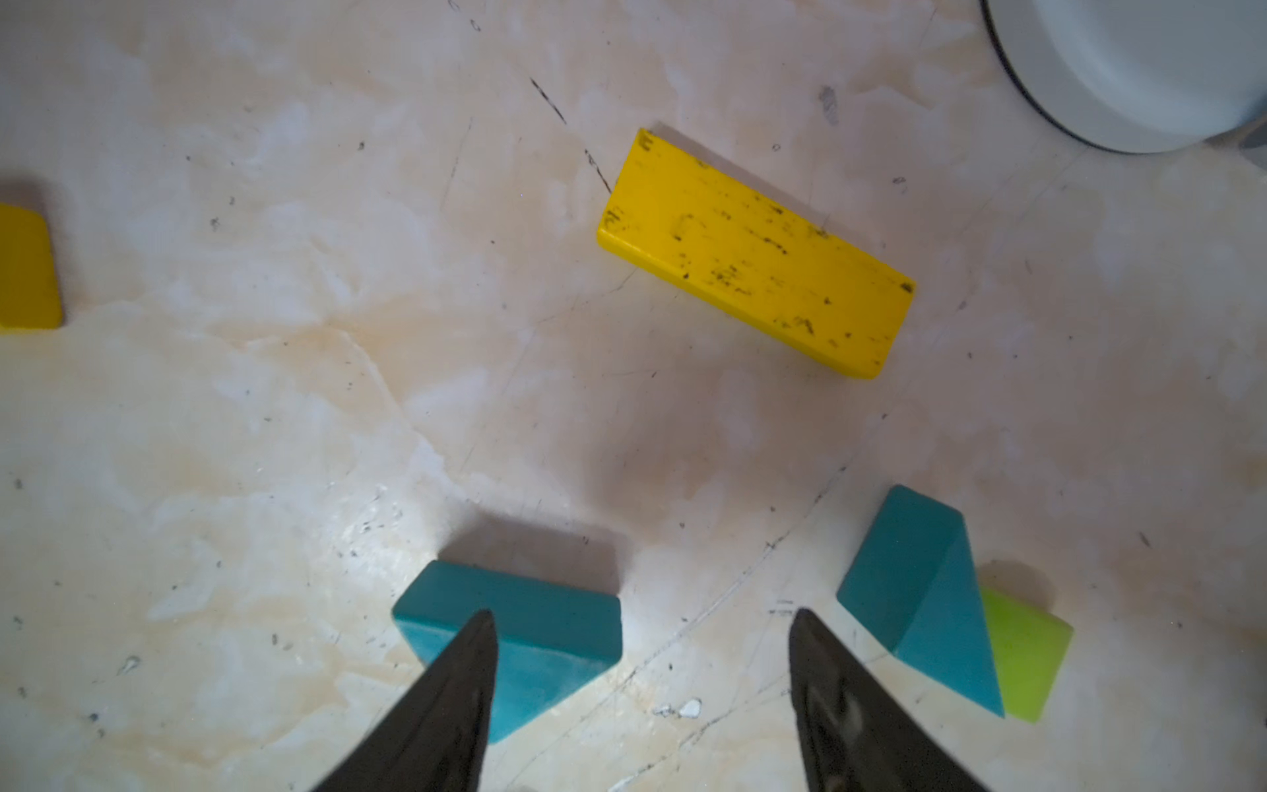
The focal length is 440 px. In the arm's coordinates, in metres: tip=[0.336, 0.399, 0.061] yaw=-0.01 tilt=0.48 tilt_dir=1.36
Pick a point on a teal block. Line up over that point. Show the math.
Teal block: at (561, 645)
Where the gripper would land: (621, 560)
Error right in the image ≈ -0.018 m
Error up in the image ≈ -0.013 m
Image right, in the arm's axes = (cos(yaw), sin(yaw)) = (cos(-0.01), sin(-0.01)) = (1.000, -0.010)
Image up, in the arm's axes = (-sin(yaw), cos(yaw)) = (0.010, 1.000)
Move = error right × image right + error up × image up = -0.018 × (1.000, -0.010) + (-0.013) × (0.010, 1.000) = (-0.018, -0.013) m
Target = tip + move = (0.336, 0.399) + (-0.018, -0.013) = (0.318, 0.386) m
Distance to move = √((-0.018)² + (-0.013)²) = 0.022 m
Already lined up (within 0.02 m)? 0.022 ≥ 0.02, so no
